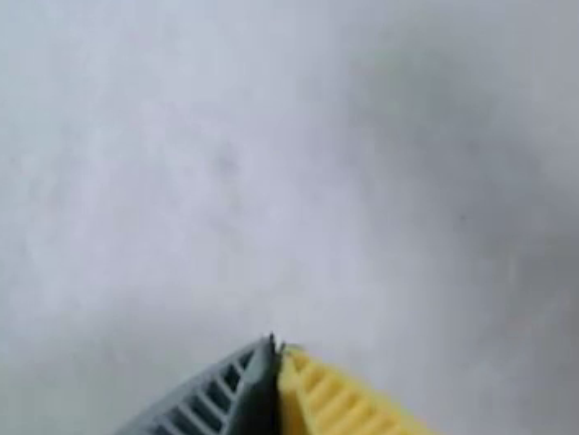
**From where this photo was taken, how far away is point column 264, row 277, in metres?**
Its depth is about 0.18 metres.

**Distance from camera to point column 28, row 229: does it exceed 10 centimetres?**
yes

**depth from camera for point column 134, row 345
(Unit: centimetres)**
Estimated at 18 centimetres.

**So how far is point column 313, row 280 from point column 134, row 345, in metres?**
My estimate is 0.05 metres.

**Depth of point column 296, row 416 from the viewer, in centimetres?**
I'd estimate 11 centimetres.

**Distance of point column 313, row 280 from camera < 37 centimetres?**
yes

